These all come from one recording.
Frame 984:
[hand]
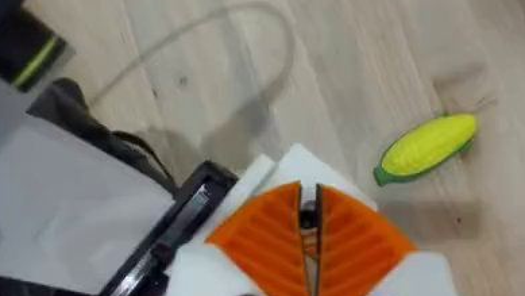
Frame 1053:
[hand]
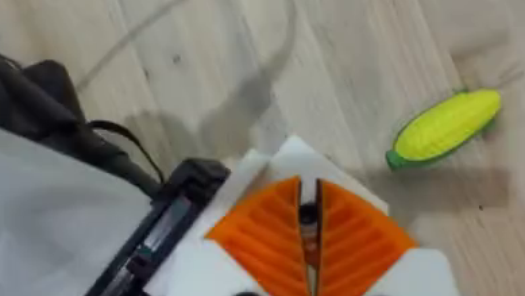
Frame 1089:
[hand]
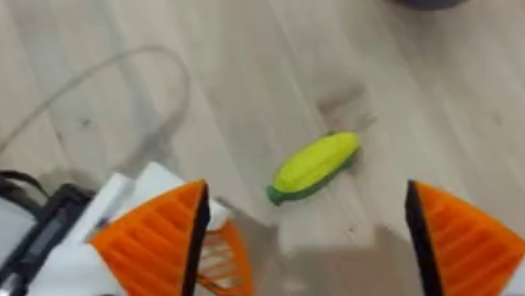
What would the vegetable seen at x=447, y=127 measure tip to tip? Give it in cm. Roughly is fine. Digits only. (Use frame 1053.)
9

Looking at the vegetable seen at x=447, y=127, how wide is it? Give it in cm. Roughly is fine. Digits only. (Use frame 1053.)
3

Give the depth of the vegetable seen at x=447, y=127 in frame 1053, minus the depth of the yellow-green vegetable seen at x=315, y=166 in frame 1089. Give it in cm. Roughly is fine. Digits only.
-7

